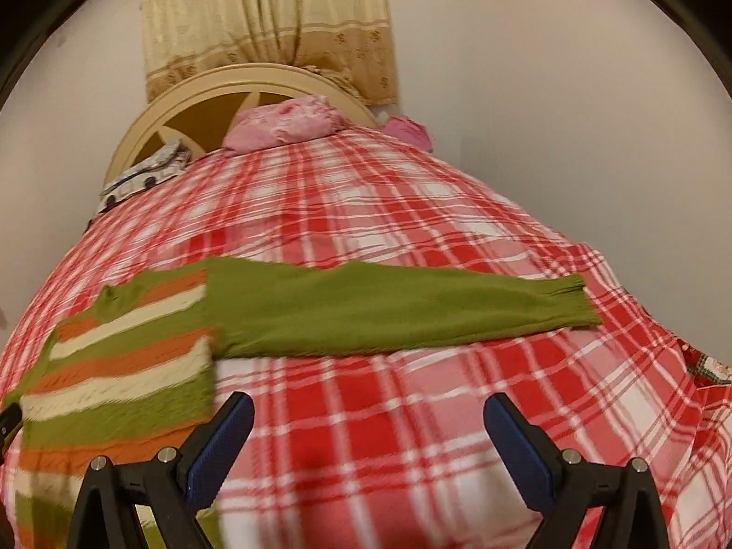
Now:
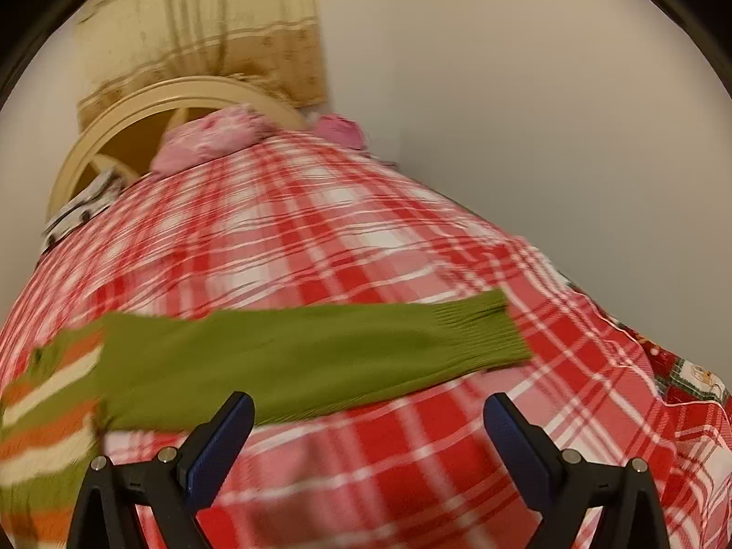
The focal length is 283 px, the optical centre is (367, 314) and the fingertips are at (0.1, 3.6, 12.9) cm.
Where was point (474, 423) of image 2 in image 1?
[569, 359]
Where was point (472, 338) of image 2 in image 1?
[564, 304]
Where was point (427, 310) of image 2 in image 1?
[528, 282]
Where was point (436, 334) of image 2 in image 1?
[540, 298]
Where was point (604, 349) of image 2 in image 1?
[648, 333]
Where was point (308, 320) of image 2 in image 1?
[437, 277]
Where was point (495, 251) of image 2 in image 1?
[570, 250]
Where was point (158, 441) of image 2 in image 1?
[291, 365]
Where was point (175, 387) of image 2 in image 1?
[313, 319]
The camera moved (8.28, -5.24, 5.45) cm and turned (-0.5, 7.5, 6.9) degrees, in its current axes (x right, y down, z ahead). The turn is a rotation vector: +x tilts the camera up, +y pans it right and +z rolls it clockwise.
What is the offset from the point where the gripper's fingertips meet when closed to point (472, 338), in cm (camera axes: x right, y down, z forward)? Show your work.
Match in image 1: (564, 304)
Lens distortion: too large to triangulate
Estimated depth ~ 20.9 cm
Right of the camera ~ 8.2 cm
Down from the camera ~ 1.8 cm
Offset = (right, down, depth) - fingertips = (8.2, 1.8, 20.9) - (0.1, 3.6, 12.9) = (8.1, -1.8, 8.0) cm
Would closing now pinch that exact spot? no
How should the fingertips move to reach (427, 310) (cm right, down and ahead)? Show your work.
Match in image 1: (528, 282)
Lens distortion: too large to triangulate
Estimated depth ~ 24.4 cm
Right of the camera = (x - centre x) * depth / focal length = (427 - 367) * 24.4 / 283 = 5.2 cm
Down from the camera = (y - centre y) * depth / focal length = (310 - 314) * 24.4 / 283 = -0.3 cm
Offset = (right, down, depth) - fingertips = (5.2, -0.3, 24.4) - (0.1, 3.6, 12.9) = (5.1, -3.9, 11.5) cm
Would closing now pinch that exact spot? no
